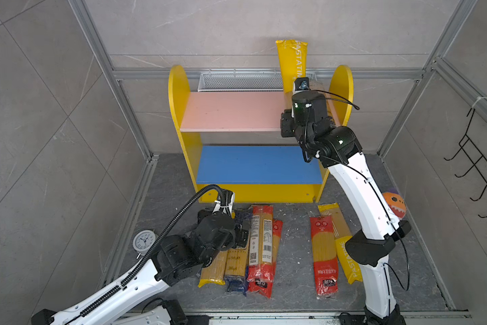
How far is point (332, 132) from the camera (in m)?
0.506
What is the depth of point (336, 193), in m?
1.080
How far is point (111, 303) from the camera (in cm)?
41.9
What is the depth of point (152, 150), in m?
1.256
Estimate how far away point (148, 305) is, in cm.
75.9
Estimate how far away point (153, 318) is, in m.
0.603
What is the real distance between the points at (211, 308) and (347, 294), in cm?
45.3
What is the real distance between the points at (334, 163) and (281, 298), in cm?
53.9
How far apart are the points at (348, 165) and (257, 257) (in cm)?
49.6
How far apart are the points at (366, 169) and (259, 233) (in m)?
0.503
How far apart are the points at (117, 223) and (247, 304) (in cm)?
64.9
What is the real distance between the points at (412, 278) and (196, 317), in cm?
74.7
